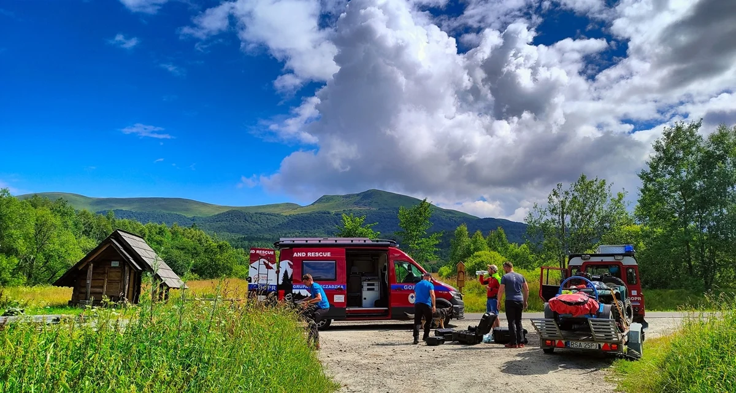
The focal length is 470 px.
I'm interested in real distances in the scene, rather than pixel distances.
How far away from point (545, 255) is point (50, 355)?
35.3 metres

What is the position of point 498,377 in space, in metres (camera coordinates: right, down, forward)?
(2.20, 3.03, 7.95)

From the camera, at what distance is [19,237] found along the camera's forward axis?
48.8 meters

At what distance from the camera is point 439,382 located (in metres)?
7.63

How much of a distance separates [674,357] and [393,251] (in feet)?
32.6

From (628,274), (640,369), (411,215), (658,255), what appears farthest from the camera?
(411,215)

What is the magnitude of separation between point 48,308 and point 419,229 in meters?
31.1

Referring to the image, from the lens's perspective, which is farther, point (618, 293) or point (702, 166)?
point (702, 166)

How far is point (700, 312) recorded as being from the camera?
714 centimetres

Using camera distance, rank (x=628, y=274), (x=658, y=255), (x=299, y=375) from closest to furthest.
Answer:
(x=299, y=375)
(x=628, y=274)
(x=658, y=255)

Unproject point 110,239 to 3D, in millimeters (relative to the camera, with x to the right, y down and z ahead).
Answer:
(-8870, 1491, 16312)

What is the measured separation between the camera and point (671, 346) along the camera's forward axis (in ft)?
22.8

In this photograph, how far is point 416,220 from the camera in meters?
41.8

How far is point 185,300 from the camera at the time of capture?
480cm

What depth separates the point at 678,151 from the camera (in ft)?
122

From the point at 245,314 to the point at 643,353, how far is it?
7964 mm

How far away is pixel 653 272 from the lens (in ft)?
117

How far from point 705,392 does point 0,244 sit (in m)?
59.2

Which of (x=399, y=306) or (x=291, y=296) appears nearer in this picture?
(x=291, y=296)

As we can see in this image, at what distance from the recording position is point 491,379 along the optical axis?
782cm

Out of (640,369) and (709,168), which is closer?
(640,369)

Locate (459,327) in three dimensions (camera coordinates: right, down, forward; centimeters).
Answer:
(286, 411, 1487)

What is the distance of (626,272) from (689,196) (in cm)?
2587
